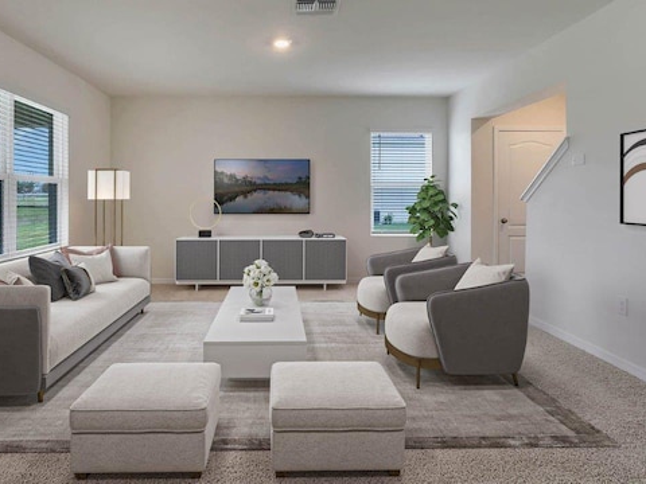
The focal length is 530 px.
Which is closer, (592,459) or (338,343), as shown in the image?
(592,459)

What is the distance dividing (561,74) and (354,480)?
4.04 meters

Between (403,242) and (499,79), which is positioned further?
(403,242)

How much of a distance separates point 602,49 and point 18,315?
4.49 metres

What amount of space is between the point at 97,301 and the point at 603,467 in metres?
3.57

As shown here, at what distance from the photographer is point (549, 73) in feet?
16.4

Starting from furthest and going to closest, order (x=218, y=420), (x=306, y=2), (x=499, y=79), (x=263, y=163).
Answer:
1. (x=263, y=163)
2. (x=499, y=79)
3. (x=306, y=2)
4. (x=218, y=420)

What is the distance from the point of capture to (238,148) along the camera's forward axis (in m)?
7.53

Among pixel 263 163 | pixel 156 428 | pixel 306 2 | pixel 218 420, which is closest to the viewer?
pixel 156 428

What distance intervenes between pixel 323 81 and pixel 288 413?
509 centimetres

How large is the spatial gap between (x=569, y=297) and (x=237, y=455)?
3359 mm

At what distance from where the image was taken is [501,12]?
4.27 m

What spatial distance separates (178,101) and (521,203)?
4.85 meters

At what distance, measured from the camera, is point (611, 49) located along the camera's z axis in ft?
13.4

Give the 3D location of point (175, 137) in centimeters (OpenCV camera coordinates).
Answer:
(-211, -149, 743)

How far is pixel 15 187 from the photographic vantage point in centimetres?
477

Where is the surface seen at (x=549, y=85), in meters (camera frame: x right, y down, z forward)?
(2.06, -1.43, 5.00)

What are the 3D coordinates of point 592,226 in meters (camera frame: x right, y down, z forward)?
(2.11, -0.12, 4.32)

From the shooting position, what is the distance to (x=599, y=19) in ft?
14.0

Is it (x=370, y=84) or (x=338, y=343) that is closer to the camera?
(x=338, y=343)

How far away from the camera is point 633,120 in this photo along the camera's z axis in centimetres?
385

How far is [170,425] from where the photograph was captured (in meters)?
2.17

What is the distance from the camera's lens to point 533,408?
123 inches
